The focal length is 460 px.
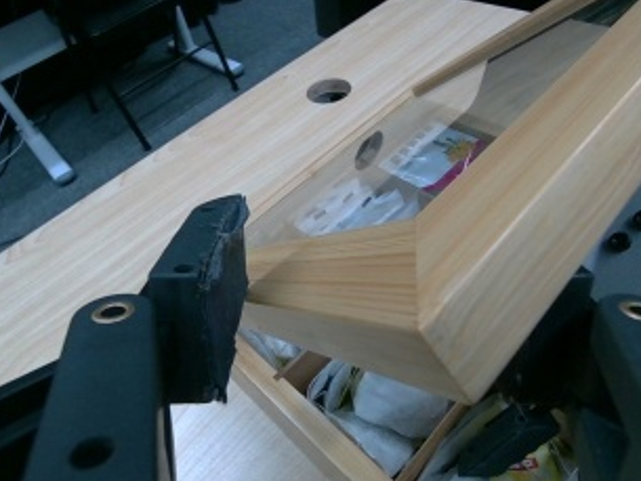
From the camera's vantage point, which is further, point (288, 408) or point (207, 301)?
point (288, 408)

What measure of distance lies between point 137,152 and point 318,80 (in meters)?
1.33

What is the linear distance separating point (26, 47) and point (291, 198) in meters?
1.82

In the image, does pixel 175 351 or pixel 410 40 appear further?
pixel 410 40

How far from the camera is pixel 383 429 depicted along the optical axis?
22.0cm

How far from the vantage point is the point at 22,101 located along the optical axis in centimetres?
185.8

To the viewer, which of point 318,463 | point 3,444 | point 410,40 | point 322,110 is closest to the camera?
point 3,444

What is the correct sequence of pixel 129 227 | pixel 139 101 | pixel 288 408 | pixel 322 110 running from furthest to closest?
pixel 139 101, pixel 322 110, pixel 129 227, pixel 288 408

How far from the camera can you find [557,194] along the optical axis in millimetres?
73

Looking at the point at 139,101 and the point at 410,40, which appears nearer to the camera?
the point at 410,40

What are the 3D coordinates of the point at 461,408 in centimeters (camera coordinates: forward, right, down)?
(19.8, 6.1, 7.3)

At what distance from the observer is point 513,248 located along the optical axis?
70mm

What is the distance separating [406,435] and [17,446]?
186 millimetres

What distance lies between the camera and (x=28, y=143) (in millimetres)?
1737

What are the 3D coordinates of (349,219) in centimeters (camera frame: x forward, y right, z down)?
(28.9, 1.8, -1.3)

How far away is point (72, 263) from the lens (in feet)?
1.28

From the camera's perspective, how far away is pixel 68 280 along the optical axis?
0.38m

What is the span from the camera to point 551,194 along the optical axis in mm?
73

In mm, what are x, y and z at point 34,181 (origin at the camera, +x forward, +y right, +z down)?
(1651, -1045, -215)

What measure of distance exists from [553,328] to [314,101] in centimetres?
45.7

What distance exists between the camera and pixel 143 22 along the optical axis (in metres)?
1.50

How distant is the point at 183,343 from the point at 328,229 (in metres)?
0.21

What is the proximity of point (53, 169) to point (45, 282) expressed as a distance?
146.6 centimetres
